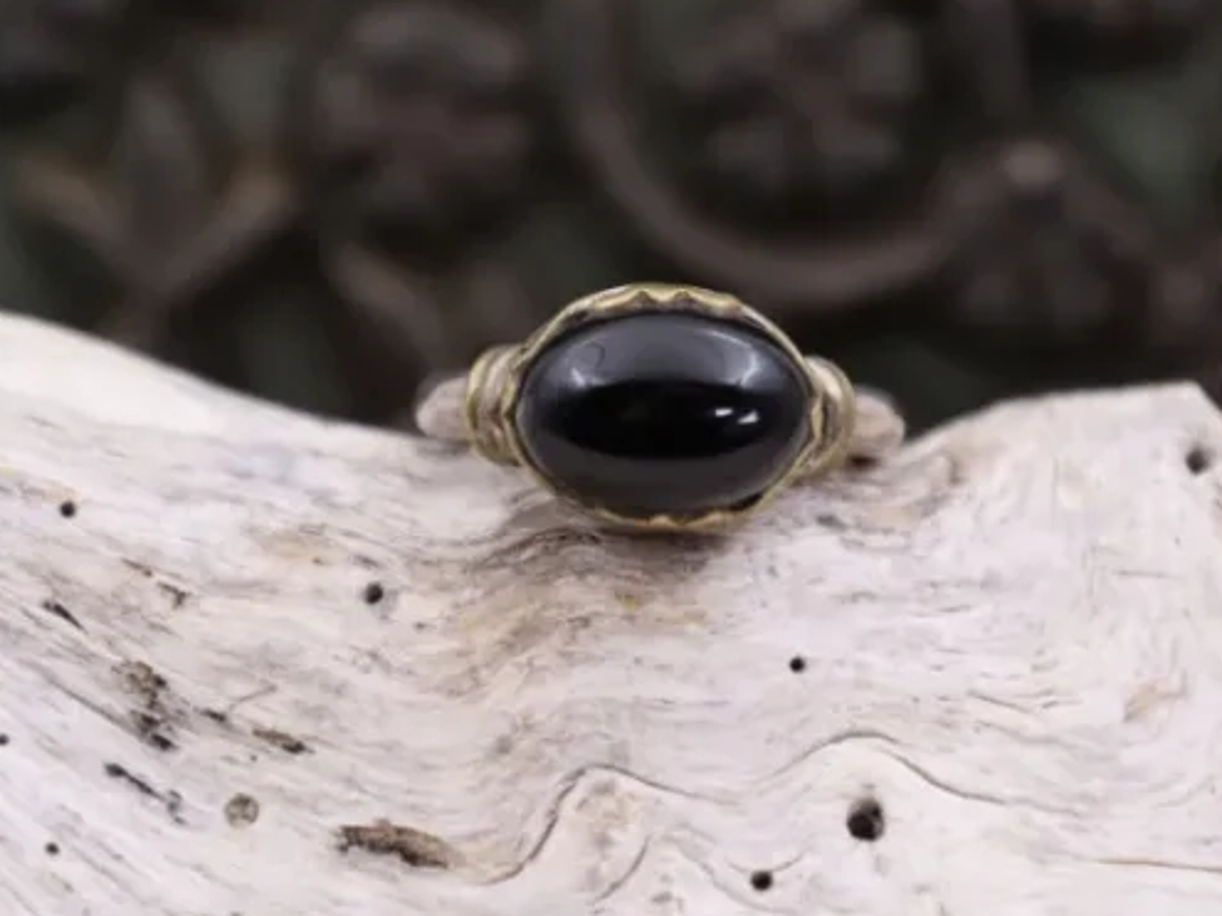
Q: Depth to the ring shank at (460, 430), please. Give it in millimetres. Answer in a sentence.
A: The range from the camera to the ring shank at (460, 430) is 115mm.
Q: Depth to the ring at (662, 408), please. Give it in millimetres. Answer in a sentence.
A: The range from the camera to the ring at (662, 408) is 104mm.
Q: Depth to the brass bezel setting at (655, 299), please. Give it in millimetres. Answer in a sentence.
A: The range from the camera to the brass bezel setting at (655, 299) is 106mm.
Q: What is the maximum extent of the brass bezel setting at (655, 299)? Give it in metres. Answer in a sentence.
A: Measured end to end, the brass bezel setting at (655, 299) is approximately 0.017m.
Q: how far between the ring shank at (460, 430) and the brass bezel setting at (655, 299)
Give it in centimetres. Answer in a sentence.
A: Measured point to point, the ring shank at (460, 430) and the brass bezel setting at (655, 299) are 1.4cm apart.
